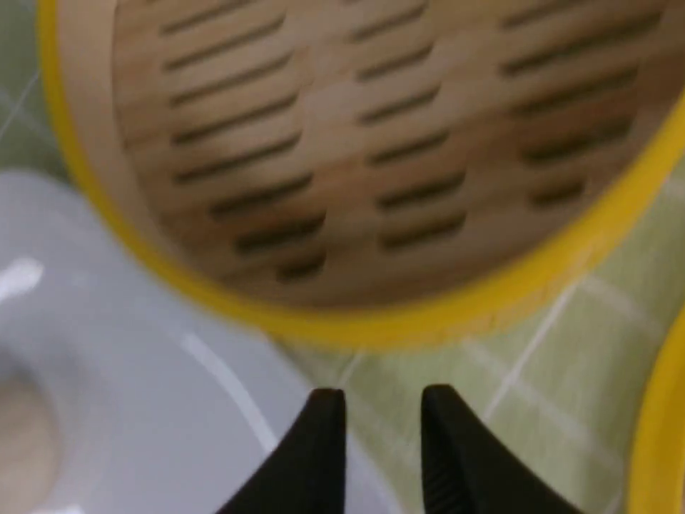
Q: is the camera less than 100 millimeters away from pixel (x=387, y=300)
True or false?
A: False.
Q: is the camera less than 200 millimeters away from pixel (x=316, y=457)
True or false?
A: True.
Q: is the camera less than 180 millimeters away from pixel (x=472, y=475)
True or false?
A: True.
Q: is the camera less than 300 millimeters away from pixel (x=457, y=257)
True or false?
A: True.
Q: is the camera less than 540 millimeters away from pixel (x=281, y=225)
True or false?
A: True.
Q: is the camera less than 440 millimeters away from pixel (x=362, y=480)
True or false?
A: True.
